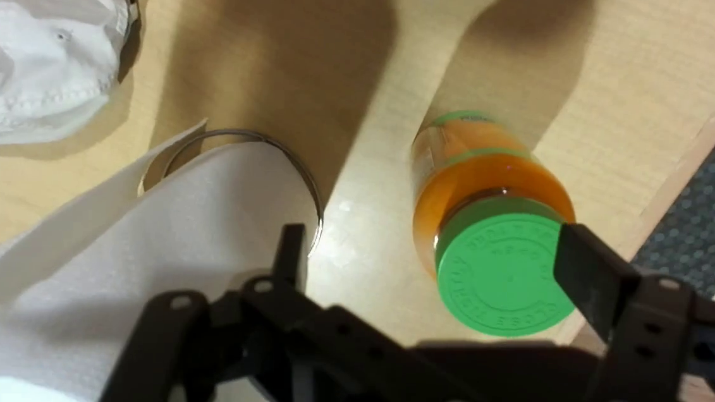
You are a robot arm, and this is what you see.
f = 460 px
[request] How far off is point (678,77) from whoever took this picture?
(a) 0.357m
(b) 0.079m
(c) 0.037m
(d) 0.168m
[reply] (a) 0.357m
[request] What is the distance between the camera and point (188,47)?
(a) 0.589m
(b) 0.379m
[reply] (b) 0.379m
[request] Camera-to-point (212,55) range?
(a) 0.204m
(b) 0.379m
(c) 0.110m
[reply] (b) 0.379m
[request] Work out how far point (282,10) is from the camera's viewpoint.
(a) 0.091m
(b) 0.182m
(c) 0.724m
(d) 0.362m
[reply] (d) 0.362m
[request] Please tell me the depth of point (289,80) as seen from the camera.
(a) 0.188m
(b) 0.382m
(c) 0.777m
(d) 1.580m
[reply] (b) 0.382m
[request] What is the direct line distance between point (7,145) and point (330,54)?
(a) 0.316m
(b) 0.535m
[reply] (a) 0.316m
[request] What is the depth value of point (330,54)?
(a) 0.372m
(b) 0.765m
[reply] (a) 0.372m
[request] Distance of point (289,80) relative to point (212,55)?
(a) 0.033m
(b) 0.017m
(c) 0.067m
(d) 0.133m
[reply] (c) 0.067m
